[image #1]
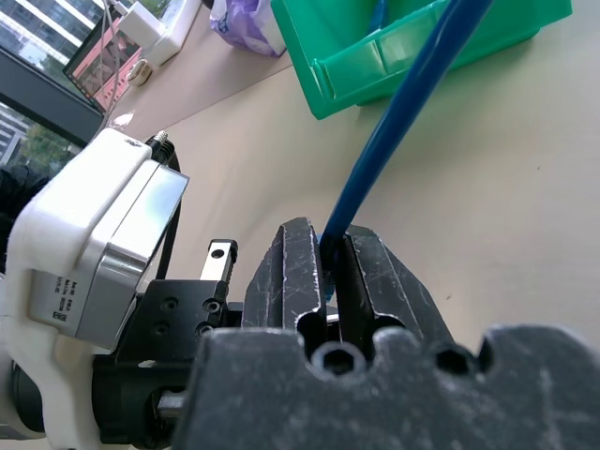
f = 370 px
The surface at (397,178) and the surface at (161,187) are 14.5 cm apart.
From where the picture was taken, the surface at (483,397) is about 4.5 cm away.
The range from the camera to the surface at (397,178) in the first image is 21.3 cm.
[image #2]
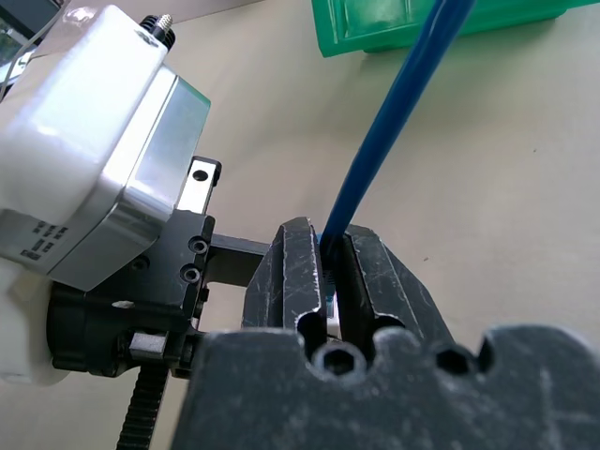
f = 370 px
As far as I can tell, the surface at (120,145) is 7.0 cm from the camera.
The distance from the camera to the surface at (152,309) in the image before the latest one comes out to 12.4 cm.
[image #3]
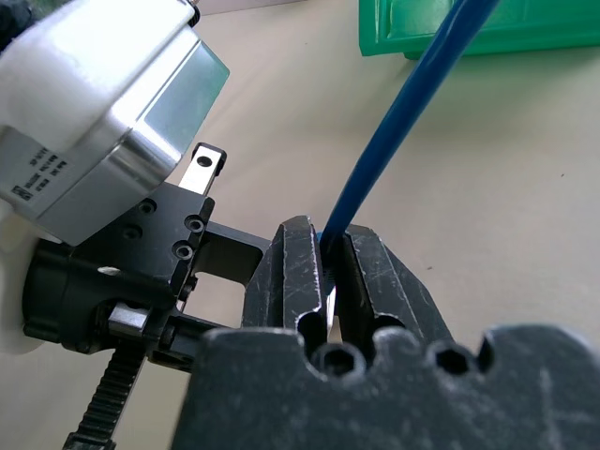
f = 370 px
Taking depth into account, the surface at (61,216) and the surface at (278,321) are 4.7 cm apart.
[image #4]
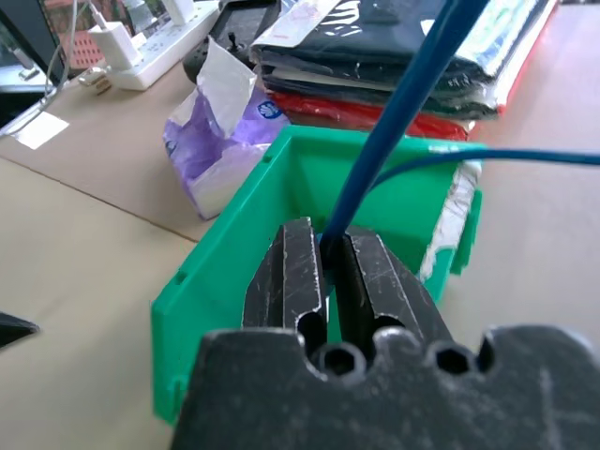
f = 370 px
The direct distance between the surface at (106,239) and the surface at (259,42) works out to 24.9 cm.
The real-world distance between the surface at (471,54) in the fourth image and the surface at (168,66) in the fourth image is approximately 48.1 cm.
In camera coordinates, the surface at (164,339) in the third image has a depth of 10.1 cm.
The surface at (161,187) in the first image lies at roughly 10.4 cm from the camera.
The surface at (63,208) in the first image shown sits 8.6 cm from the camera.
